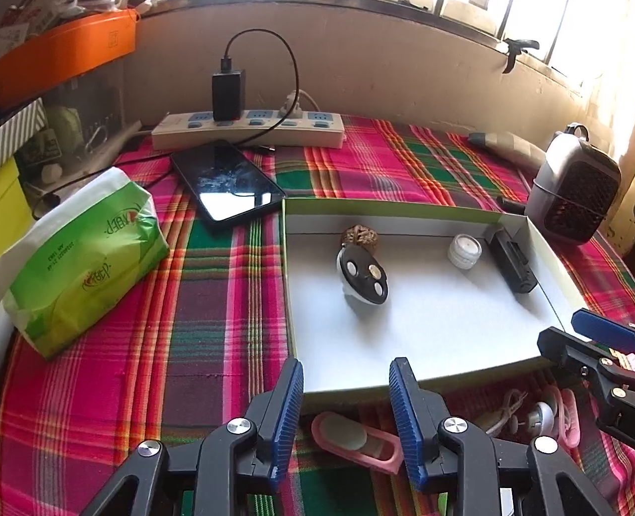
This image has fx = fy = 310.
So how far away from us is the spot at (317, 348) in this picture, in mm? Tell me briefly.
The estimated depth of the spot at (317, 348) from the camera is 178 mm.
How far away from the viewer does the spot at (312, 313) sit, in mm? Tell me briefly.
Along the camera's viewing axis, the spot at (312, 313) is 196 mm out.
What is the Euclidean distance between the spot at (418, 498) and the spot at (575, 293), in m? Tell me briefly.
The distance from the spot at (418, 498) to the spot at (575, 293) is 0.21 m.
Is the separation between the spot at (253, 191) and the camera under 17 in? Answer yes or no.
yes
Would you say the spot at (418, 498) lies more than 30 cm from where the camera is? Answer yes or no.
no
